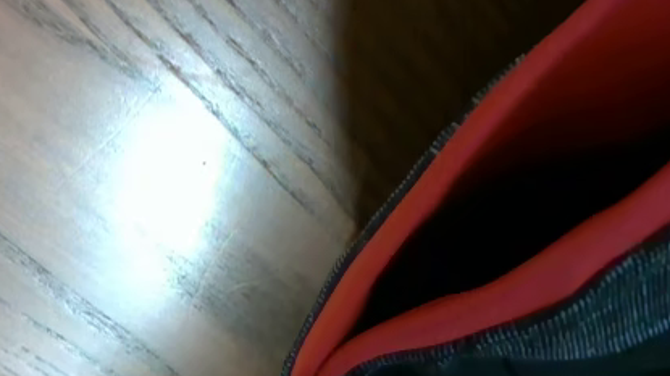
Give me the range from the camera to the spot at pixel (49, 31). 11.9 cm
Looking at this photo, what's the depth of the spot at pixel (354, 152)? 13.1 cm
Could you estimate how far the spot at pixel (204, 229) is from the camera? 14.0 cm
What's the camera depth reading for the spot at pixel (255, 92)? 12.5 cm
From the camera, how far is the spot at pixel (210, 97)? 12.6 cm
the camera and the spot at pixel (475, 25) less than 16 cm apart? yes
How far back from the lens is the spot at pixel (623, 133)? 12.2 cm
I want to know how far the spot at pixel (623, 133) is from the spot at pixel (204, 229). 10.5 cm
